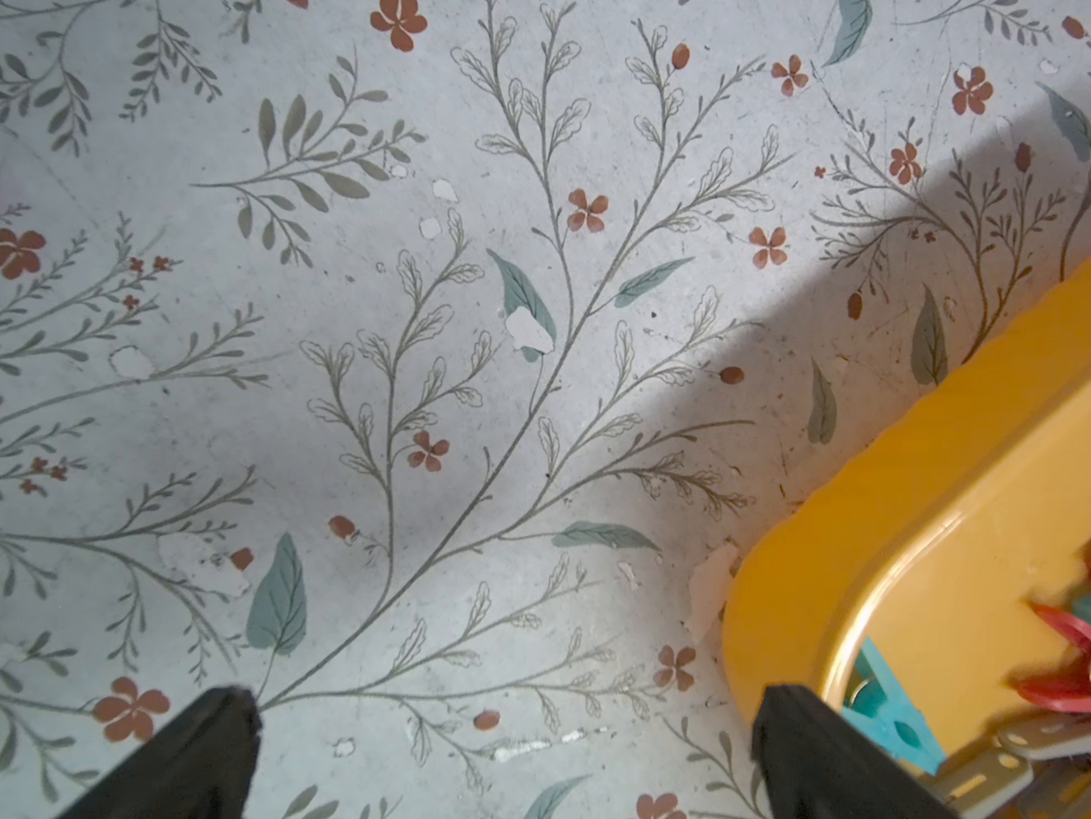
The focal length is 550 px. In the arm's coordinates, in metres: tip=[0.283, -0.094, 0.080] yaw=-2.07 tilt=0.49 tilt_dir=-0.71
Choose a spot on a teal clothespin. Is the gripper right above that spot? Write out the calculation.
Teal clothespin: pixel (881, 711)
Spot straight below the gripper: (505, 574)
Gap right in the image ≈ 0.115 m
Gap up in the image ≈ -0.038 m
Image right, in the arm's axes = (cos(yaw), sin(yaw)) = (cos(-2.07), sin(-2.07)) = (-0.479, -0.878)
Image up, in the arm's axes = (-sin(yaw), cos(yaw)) = (0.878, -0.479)
Move = gap right · image right + gap up · image up = 0.115 · (-0.479, -0.878) + (-0.038) · (0.878, -0.479) = (-0.088, -0.083) m
New position = tip + move = (0.283, -0.094) + (-0.088, -0.083) = (0.195, -0.177) m
Length of the move = √((-0.088)² + (-0.083)²) = 0.121 m
Lined up (within 0.02 m)? 0.121 ≥ 0.02, so no
